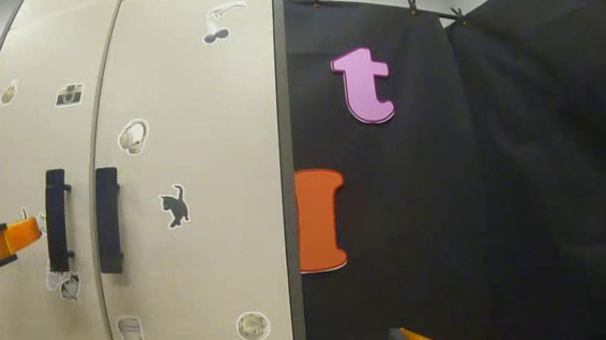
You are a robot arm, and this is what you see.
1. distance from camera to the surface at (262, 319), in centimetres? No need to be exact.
Approximately 39 centimetres.
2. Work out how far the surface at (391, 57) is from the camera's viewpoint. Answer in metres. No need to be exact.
Somewhere near 1.09 metres.
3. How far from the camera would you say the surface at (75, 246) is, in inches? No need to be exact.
Close to 14 inches.
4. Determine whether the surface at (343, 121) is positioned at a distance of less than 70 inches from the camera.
Yes
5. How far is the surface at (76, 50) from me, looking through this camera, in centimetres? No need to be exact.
The surface at (76, 50) sits about 42 centimetres away.
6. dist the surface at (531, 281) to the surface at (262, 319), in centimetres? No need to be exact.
85 centimetres or so.
